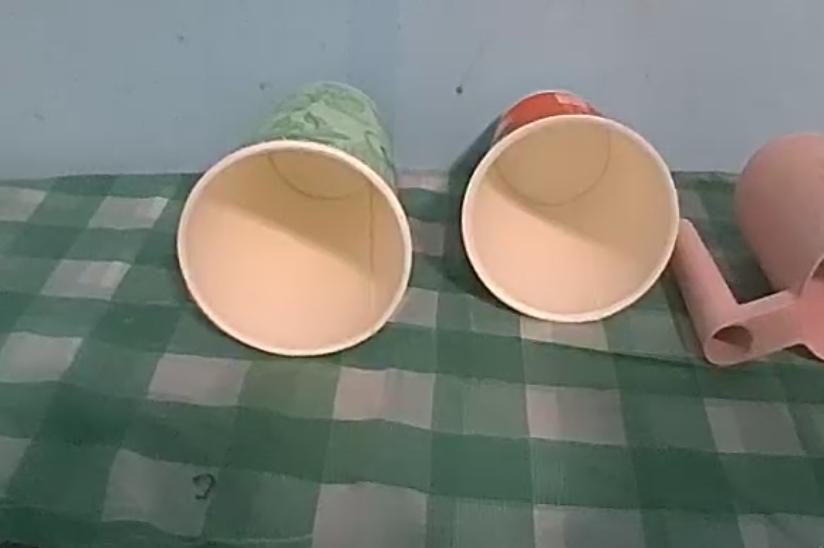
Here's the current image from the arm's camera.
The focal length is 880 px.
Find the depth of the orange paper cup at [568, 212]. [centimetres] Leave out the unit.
38.6
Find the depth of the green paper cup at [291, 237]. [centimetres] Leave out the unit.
38.3
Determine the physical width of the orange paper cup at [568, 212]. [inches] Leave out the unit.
3.5
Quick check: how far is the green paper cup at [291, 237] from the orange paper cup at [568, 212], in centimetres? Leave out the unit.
12.4
